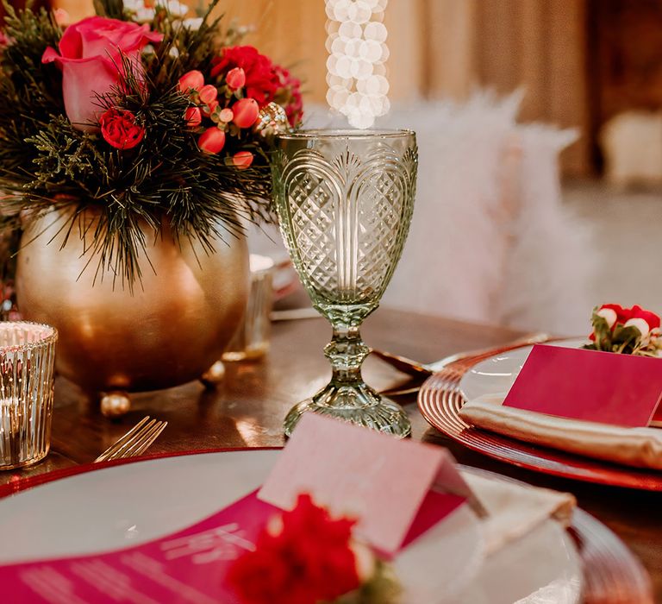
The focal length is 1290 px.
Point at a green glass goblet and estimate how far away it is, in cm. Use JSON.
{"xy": [347, 249], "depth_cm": 71.5}
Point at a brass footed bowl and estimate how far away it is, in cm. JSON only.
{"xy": [127, 317], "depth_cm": 76.3}
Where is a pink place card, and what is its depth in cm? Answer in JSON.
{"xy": [368, 479], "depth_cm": 55.4}
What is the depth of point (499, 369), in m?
0.769
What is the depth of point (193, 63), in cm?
78.7
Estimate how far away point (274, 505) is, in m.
0.579
